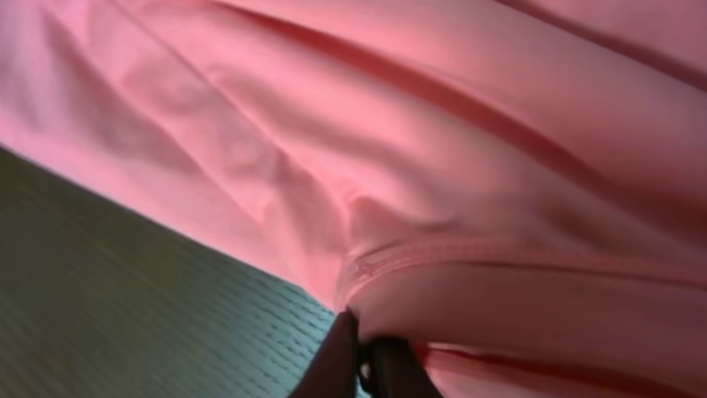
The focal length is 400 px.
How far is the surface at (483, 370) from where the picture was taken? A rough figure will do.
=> ~11 cm
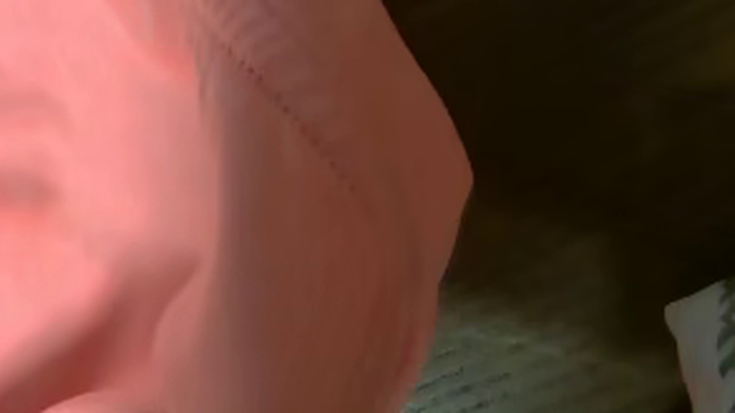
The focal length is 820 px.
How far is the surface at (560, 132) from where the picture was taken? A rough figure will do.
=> ~13 cm
